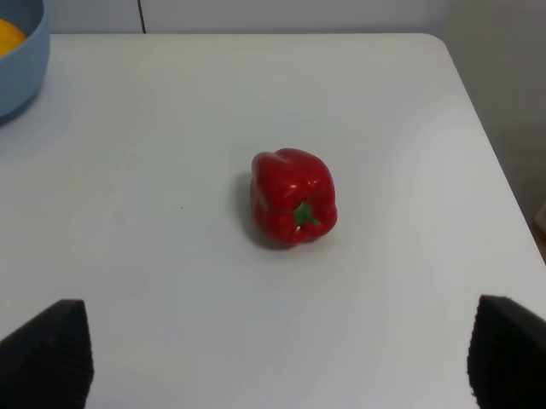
Pushed sideways the long way to the frame's border, which border does the bowl at column 23, row 66 hit, right or left? right
Which way should the gripper drift, right or left, to bump into the bowl at column 23, row 66? left
